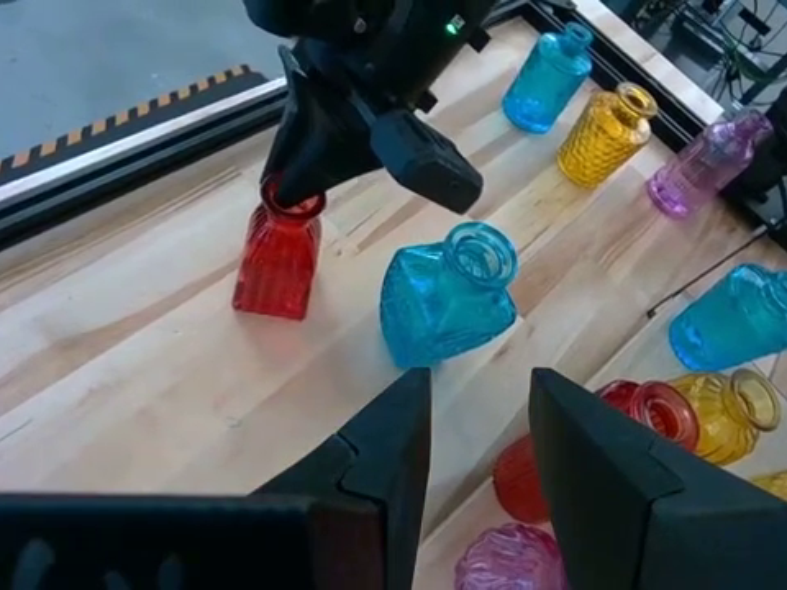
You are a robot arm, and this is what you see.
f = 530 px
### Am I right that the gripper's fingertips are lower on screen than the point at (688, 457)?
No.

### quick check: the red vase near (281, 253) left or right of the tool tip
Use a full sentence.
The red vase near (281, 253) is positioned to the gripper's left.

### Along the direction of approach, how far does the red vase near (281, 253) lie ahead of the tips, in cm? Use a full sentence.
The forward offset of the red vase near (281, 253) from the gripper's fingertips along the gripper's pointing direction is 22.0 centimeters.

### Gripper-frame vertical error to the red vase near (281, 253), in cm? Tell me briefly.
Move 2.9 centimeters down.

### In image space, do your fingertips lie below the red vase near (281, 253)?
Yes.

